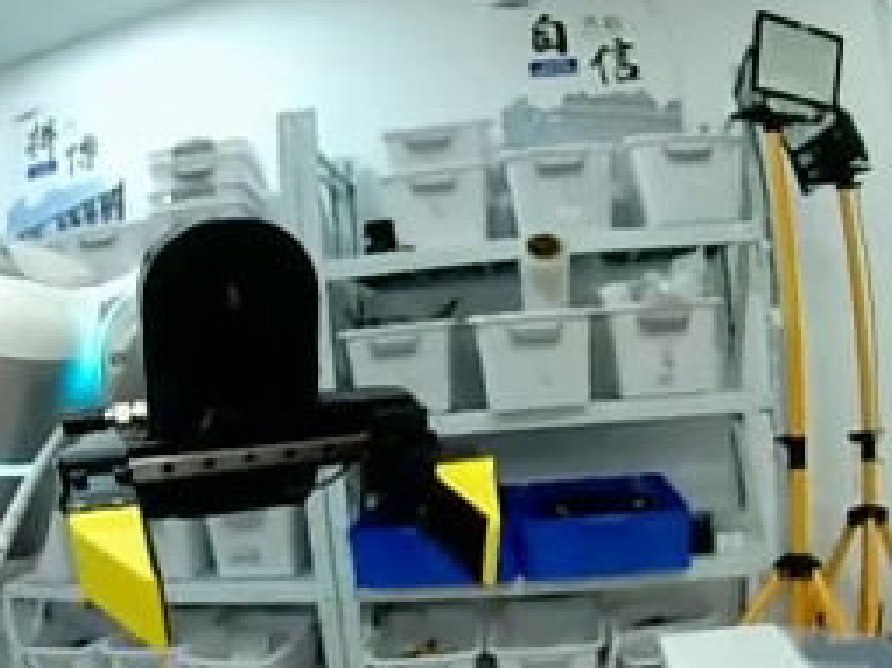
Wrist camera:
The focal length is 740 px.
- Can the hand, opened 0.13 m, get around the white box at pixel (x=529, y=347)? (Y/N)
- N
